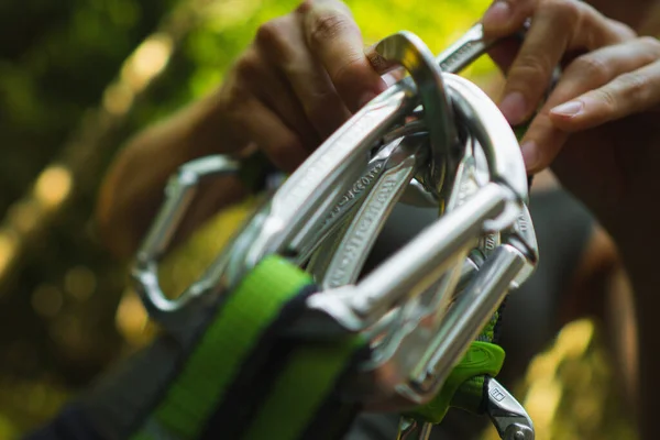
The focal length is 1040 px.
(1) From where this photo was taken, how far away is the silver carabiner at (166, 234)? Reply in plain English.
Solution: Looks like 41.6 centimeters.
